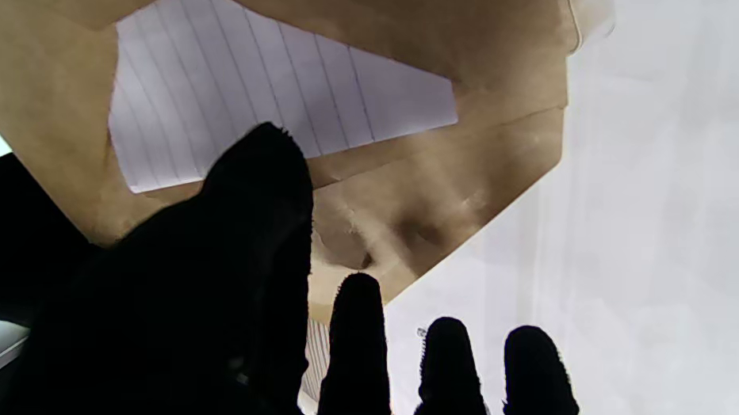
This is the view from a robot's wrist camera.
How far away from the viewer does point (x=505, y=283) sit in meters? Round it.
0.53
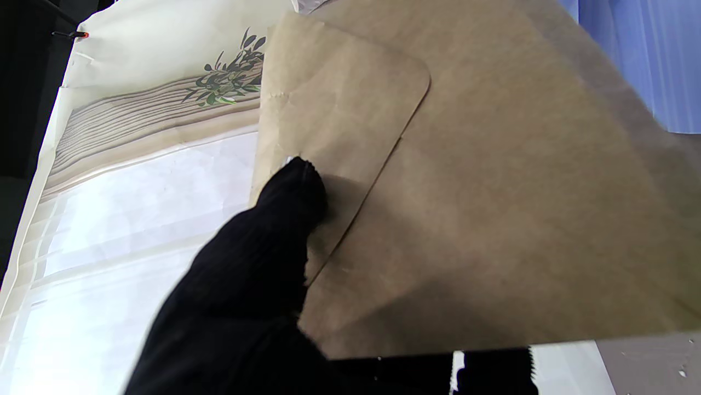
How far away from the viewer does point (x=223, y=21) sit in meters? Round it.
0.90
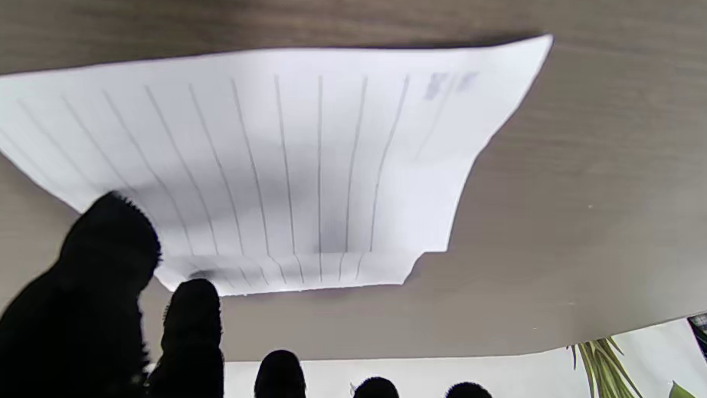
How far away from the viewer does point (x=643, y=386) sit in meters? Round it.
0.50
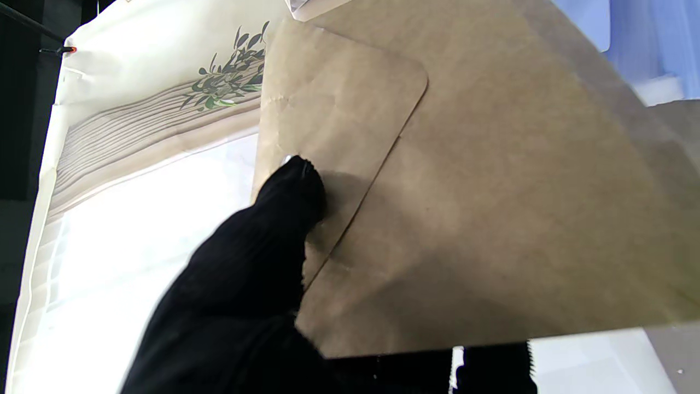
How far away from the viewer does point (x=116, y=328) sit in meters? Round it.
0.55
